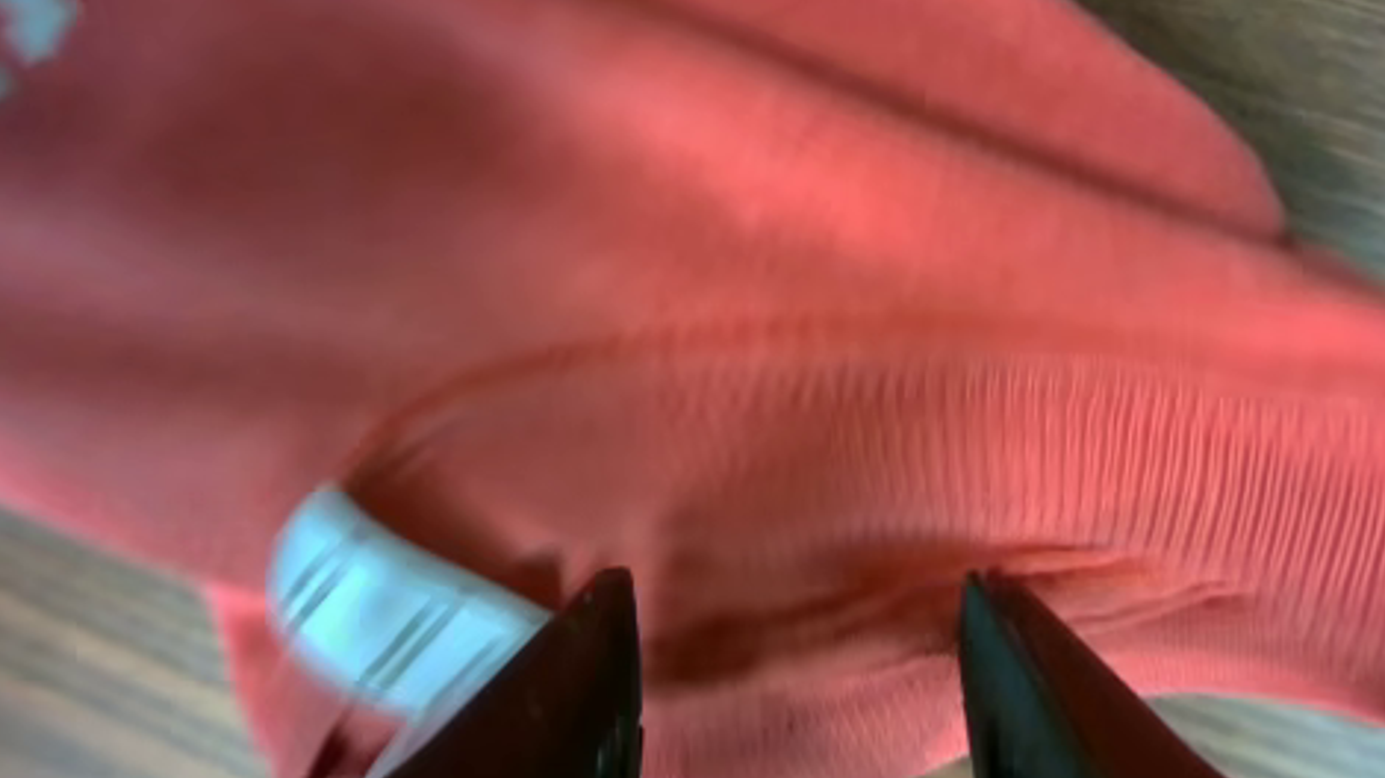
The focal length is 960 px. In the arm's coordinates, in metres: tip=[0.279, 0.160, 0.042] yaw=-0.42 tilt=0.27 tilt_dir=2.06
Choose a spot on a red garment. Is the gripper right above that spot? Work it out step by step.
Red garment: pixel (558, 190)
Where the gripper would land: (887, 432)
Error right in the image ~ -0.051 m
Error up in the image ~ 0.032 m
Image right, in the arm's axes = (cos(yaw), sin(yaw)) = (cos(-0.42), sin(-0.42)) = (0.913, -0.408)
Image up, in the arm's axes = (-sin(yaw), cos(yaw)) = (0.408, 0.913)
Move = error right * image right + error up * image up = -0.051 * (0.913, -0.408) + 0.032 * (0.408, 0.913) = (-0.034, 0.050) m
Target = tip + move = (0.279, 0.160) + (-0.034, 0.050) = (0.245, 0.210) m
Distance to move = sqrt((-0.034)**2 + 0.050**2) = 0.060 m
Lined up (within 0.02 m)? 0.060 >= 0.02, so no
